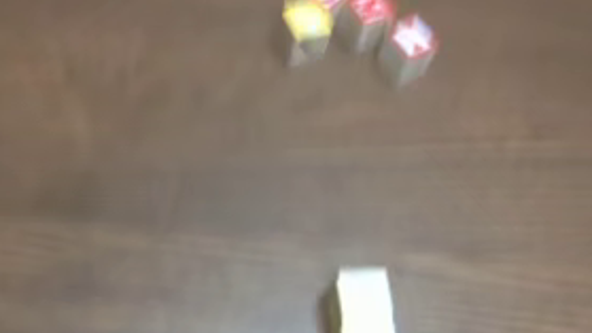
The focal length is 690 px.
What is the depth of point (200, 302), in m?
0.417
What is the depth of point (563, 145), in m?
0.535
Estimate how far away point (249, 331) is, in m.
0.413
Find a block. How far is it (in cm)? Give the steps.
Location: (412, 45)
Edge pixels: (383, 73), (430, 27)
Span in pixels = sqrt((430 - 383)^2 + (73 - 27)^2) = 66 px
Physical span ≈ 4.9 cm
Depth = focal length * physical span / span in pixels = 690 * 4.9 / 66 = 51.2 cm
